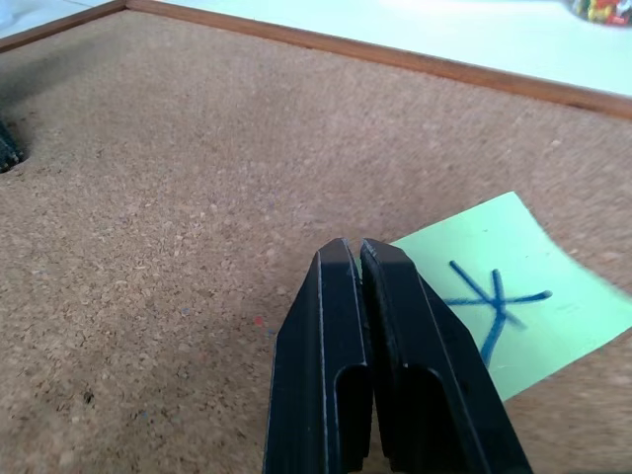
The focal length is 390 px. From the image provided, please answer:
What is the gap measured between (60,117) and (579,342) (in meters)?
0.23

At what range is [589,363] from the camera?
9.9 cm

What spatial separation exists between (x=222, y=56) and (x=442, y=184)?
16.4cm

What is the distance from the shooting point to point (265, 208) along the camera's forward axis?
141 mm

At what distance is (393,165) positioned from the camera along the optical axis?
157 mm

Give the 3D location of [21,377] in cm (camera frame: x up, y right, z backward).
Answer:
(-3.6, -7.5, -10.0)

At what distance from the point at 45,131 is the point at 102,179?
56mm

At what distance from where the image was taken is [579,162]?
6.15 inches

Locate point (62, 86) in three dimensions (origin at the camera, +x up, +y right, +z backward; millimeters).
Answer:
(85, -139, -214)

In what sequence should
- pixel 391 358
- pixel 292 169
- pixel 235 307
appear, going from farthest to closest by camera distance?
pixel 292 169
pixel 235 307
pixel 391 358

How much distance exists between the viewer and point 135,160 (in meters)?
0.16

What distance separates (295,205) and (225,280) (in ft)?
0.13

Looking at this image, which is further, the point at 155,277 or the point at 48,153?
the point at 48,153

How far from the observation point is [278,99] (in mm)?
197

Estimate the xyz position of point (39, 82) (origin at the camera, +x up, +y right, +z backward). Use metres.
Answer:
(0.089, -0.155, -0.219)

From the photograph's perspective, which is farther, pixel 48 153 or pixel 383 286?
pixel 48 153

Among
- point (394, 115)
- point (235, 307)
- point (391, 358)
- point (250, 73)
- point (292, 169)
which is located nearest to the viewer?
point (391, 358)

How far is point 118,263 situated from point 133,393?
46 millimetres

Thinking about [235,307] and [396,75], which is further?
[396,75]

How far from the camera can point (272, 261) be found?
124 mm

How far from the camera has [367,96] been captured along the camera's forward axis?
19.7cm

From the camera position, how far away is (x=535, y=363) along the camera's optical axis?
0.323 ft

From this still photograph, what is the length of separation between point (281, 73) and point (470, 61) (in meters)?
0.11
